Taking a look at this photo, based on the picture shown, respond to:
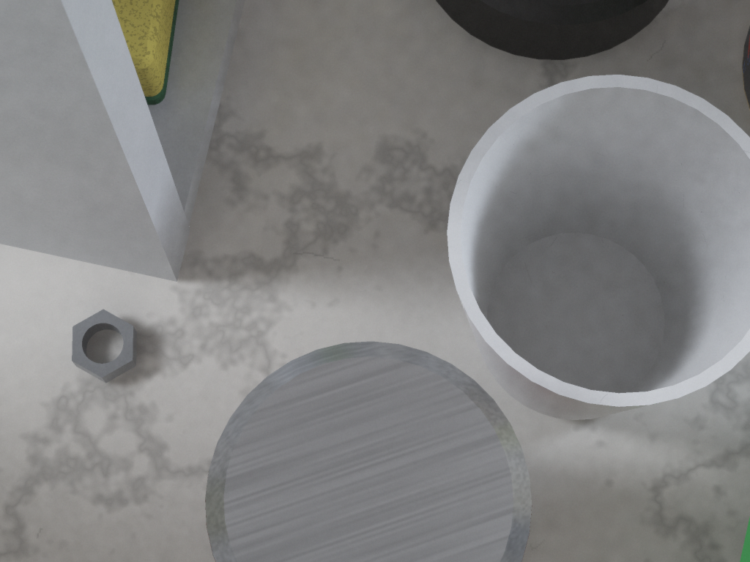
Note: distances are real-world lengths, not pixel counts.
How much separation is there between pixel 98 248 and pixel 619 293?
0.457 feet

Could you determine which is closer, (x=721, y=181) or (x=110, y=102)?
(x=110, y=102)

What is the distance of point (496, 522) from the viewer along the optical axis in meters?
0.380

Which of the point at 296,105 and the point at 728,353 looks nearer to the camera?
the point at 728,353

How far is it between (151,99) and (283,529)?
6.52 inches

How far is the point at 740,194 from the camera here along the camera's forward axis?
443mm

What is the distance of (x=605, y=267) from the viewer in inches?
20.24

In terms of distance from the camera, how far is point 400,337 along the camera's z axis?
1.684 feet

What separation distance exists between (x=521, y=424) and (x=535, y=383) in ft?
0.300

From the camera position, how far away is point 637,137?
457 millimetres

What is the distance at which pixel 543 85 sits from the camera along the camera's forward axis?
1.739ft

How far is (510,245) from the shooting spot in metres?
0.504

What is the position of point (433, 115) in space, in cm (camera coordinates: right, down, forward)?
(1.6, -4.6, 52.8)

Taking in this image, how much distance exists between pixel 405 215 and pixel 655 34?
8.8 cm

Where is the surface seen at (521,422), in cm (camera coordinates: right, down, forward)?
(3.9, 3.8, 50.8)

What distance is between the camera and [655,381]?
18.78 inches

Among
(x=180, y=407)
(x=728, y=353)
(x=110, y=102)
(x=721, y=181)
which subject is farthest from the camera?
(x=180, y=407)
